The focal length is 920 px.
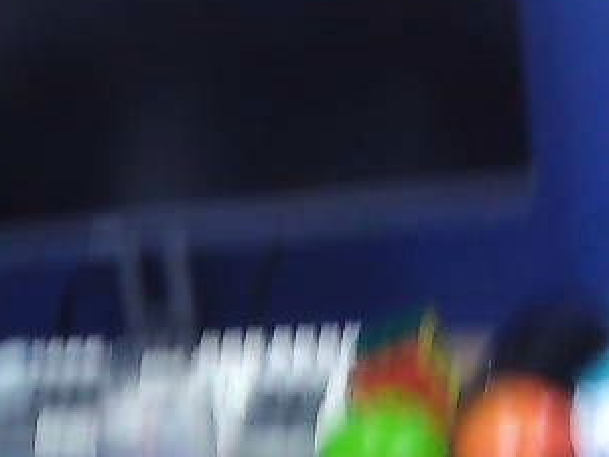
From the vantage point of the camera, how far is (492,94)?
621mm

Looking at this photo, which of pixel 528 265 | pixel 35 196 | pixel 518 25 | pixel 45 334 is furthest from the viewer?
pixel 45 334

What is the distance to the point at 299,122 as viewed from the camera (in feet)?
2.11

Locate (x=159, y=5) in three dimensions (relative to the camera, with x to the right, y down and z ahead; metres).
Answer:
(-0.101, -0.156, 0.634)

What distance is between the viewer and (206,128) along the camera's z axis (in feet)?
2.14

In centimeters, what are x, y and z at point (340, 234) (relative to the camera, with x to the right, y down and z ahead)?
(2.9, 0.5, 78.2)

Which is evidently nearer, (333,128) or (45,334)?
(333,128)

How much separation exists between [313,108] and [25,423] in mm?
341

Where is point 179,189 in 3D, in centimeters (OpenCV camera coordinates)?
(-9.1, -2.8, 66.8)

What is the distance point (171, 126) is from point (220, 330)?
9.03 inches

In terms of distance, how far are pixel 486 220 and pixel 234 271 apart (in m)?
0.21

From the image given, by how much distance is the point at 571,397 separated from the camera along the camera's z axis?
64.4 cm

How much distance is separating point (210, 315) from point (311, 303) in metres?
0.09

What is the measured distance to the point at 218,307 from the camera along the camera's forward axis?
81.2cm

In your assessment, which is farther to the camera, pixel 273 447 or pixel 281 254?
pixel 281 254

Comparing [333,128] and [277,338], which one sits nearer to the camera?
[333,128]

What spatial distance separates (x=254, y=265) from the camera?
0.80 meters

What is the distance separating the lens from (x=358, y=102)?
0.63 metres

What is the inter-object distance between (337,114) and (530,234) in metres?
0.21

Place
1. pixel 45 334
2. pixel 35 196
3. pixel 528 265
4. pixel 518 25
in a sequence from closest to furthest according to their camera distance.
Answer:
pixel 518 25
pixel 35 196
pixel 528 265
pixel 45 334

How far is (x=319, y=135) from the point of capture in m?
0.64

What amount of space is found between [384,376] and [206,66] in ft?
0.82

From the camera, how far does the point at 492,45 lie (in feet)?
2.01
